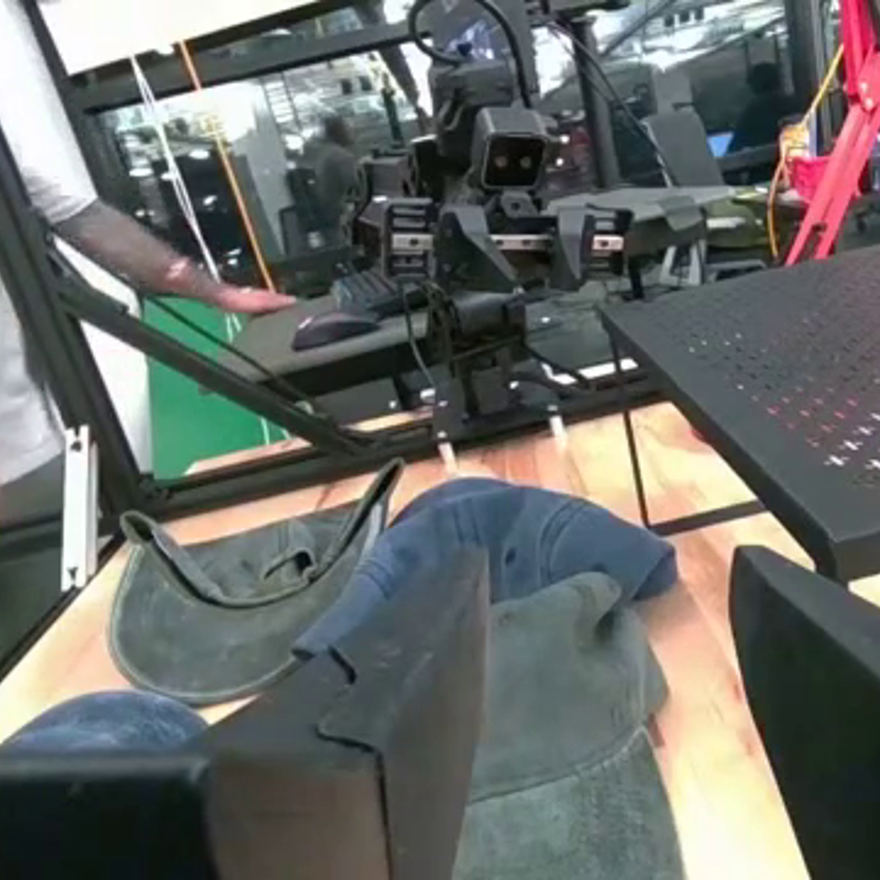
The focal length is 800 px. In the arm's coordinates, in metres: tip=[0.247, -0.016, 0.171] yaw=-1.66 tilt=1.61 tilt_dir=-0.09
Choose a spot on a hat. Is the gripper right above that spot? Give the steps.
Hat: pixel (570, 807)
Spot straight below the gripper: (670, 795)
Offset right in the image ≈ -0.037 m
Offset up in the image ≈ 0.124 m
Image right, in the arm's axes = (cos(yaw), sin(yaw)) = (cos(-1.66), sin(-1.66)) = (-0.089, -0.996)
Image up, in the arm's axes = (-sin(yaw), cos(yaw)) = (0.996, -0.089)
Move = offset right × image right + offset up × image up = -0.037 × (-0.089, -0.996) + 0.124 × (0.996, -0.089) = (0.127, 0.026) m
New position = tip + move = (0.247, -0.016) + (0.127, 0.026) = (0.374, 0.010) m
Length of the move = √(0.127² + 0.026²) = 0.130 m
Lined up (within 0.02 m)? 0.130 ≥ 0.02, so no
